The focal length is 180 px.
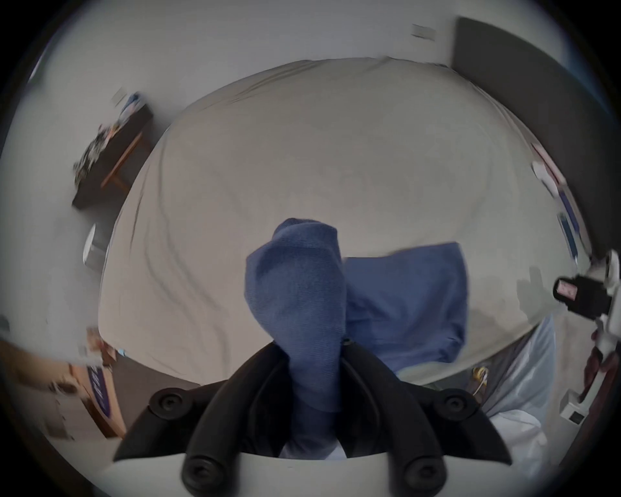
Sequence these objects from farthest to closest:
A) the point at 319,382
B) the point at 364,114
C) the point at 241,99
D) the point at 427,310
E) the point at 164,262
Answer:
the point at 241,99, the point at 364,114, the point at 164,262, the point at 427,310, the point at 319,382

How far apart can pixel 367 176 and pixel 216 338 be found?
40.9cm

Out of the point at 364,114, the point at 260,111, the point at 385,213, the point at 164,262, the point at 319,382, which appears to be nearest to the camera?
the point at 319,382

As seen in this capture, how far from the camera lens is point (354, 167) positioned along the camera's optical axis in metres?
0.345

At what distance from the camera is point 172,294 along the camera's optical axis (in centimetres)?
31.5

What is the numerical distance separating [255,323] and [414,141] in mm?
514

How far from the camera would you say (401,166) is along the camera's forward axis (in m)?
0.327

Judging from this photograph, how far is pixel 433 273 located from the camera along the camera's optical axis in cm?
23.7

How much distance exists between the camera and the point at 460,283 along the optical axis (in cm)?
22.2

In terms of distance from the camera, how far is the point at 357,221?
299 mm

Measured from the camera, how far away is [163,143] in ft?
2.220

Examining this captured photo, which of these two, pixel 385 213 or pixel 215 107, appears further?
pixel 215 107

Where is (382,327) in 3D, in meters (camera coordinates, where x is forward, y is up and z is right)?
(0.218, -0.104, 0.094)

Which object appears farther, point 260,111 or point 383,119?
point 260,111

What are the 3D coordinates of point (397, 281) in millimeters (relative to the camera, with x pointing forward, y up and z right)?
(242, -46, 124)

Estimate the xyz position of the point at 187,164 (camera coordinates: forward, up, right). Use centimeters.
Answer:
(49.5, 29.1, -42.3)

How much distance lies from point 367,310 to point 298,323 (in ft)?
0.572

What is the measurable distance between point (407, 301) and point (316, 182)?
0.873ft

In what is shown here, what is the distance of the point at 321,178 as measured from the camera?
348 mm

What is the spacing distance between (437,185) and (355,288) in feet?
0.874

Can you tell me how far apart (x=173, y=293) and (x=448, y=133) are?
2.607 ft

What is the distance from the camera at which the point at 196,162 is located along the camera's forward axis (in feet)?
1.570

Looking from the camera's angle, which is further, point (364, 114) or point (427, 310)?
point (364, 114)
